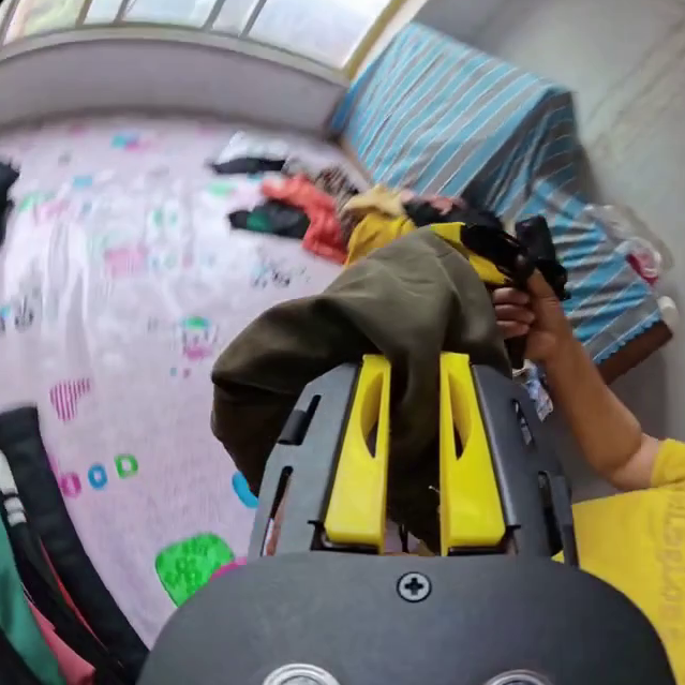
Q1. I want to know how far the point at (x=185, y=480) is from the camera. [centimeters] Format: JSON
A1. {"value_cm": 47.2}

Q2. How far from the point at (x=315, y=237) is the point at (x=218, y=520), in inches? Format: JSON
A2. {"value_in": 36.2}

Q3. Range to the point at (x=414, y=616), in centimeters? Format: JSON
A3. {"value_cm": 3.8}

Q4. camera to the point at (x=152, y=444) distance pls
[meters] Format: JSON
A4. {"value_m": 0.486}

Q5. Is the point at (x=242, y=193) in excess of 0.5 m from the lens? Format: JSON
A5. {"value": true}

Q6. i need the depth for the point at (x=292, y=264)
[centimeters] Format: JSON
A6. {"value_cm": 97.2}

